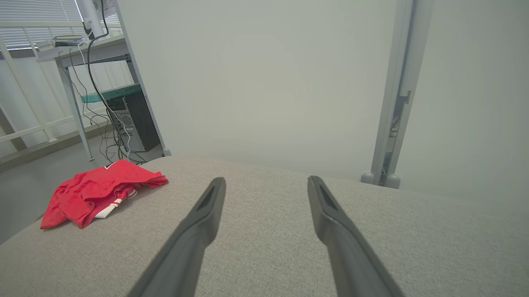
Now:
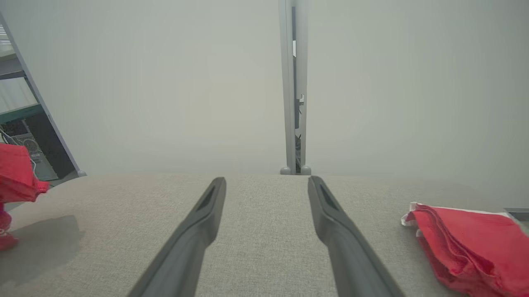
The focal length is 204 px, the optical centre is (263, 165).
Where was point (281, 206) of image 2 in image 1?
[390, 230]
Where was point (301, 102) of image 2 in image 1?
[406, 100]
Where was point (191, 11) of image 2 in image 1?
out of view
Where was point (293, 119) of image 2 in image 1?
[390, 119]
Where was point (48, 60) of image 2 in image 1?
[149, 45]
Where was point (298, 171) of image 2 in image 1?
[383, 180]
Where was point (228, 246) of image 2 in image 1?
[331, 270]
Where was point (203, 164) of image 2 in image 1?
[277, 157]
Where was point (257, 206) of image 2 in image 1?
[358, 224]
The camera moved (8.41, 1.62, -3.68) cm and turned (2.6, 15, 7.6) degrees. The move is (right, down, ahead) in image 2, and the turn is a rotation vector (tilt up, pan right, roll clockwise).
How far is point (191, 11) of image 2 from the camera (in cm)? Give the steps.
In image 1: out of view, so can't triangulate
Estimated depth: about 58.8 cm
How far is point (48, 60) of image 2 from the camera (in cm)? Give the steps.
In image 1: (149, 45)
Lens distortion: too large to triangulate
Estimated depth: about 71.5 cm
